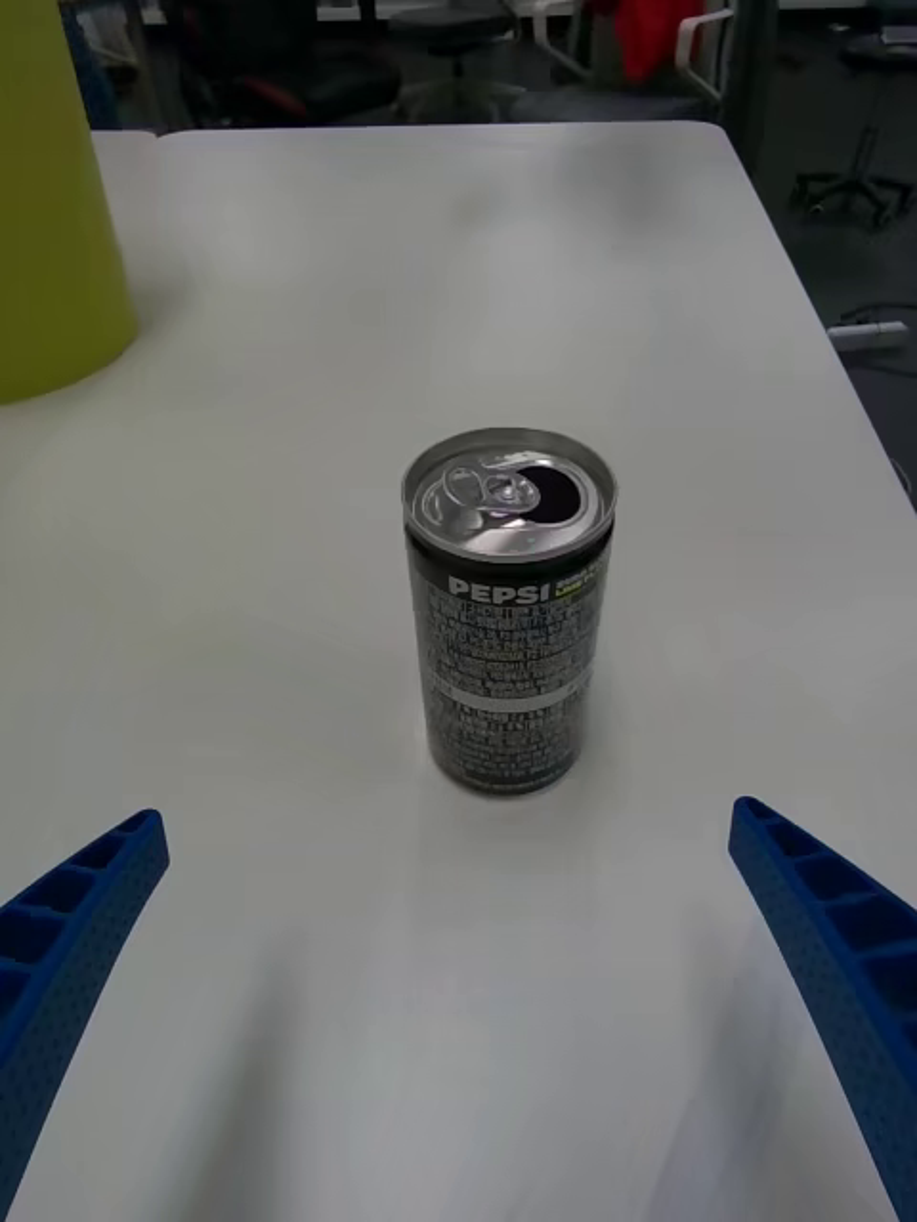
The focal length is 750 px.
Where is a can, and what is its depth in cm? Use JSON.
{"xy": [507, 562], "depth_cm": 16.9}
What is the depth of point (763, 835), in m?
0.137
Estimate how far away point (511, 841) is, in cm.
23.1
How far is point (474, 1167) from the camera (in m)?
0.174
